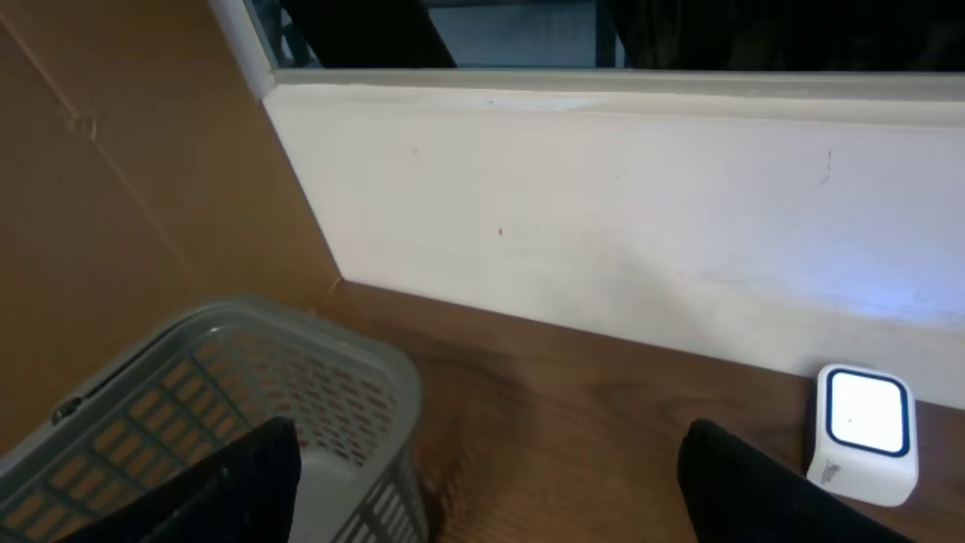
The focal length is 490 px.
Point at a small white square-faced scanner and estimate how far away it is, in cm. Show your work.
Location: (863, 468)
Endpoints: (861, 500), (867, 370)
Size in the image = sqrt((867 - 861)**2 + (500 - 370)**2) = 130 px
Real size ~ 13.8 cm
Distance = focal length * real size / size in the image = 490 * 13.8 / 130 = 52.0 cm
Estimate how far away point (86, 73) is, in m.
0.509
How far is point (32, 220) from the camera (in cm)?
49.1
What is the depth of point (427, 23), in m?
0.591
